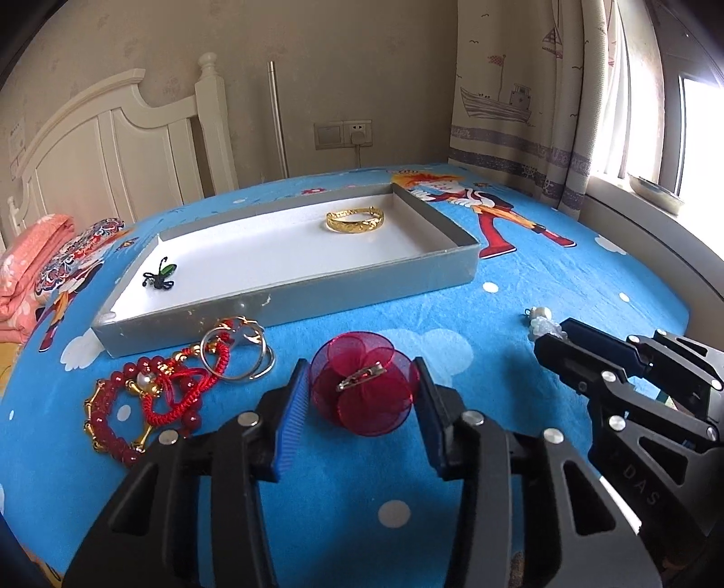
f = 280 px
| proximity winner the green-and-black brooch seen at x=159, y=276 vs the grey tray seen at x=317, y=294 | grey tray |
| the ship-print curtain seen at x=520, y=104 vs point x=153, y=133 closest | ship-print curtain seen at x=520, y=104 |
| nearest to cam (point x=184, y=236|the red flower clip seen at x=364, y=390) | red flower clip seen at x=364, y=390 |
